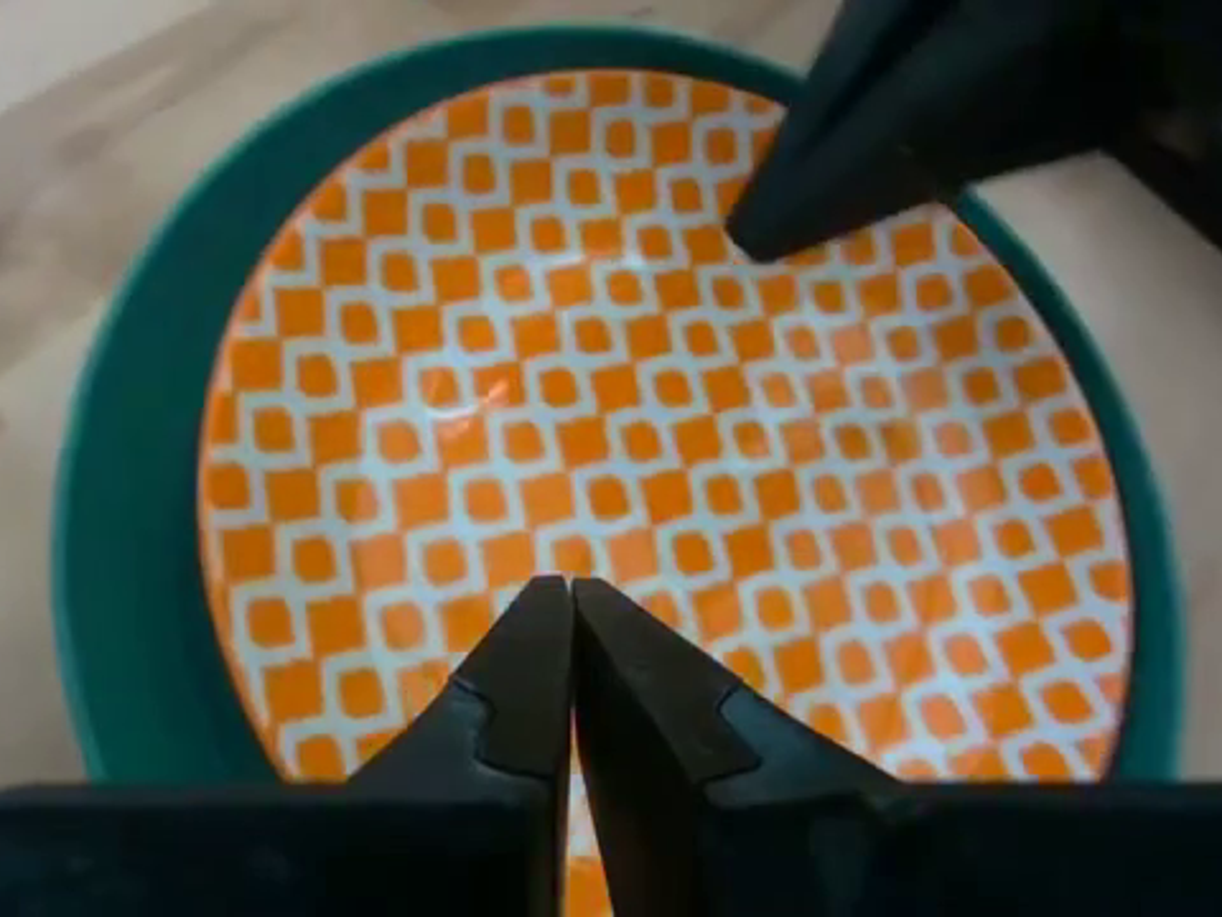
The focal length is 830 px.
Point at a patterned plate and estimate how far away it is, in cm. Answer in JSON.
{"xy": [535, 393], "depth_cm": 21.2}
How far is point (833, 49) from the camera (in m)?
0.157
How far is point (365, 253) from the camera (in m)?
0.194
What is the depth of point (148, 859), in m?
0.035
